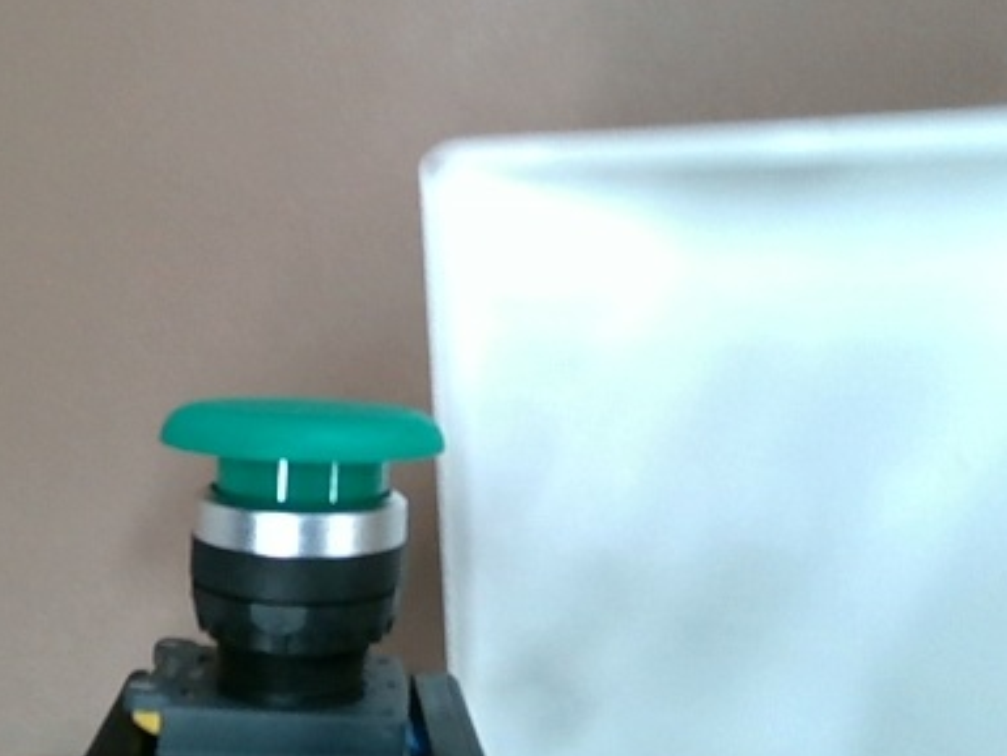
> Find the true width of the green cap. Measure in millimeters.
14mm
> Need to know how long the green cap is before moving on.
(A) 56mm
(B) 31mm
(B)
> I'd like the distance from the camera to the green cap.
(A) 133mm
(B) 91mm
(A)
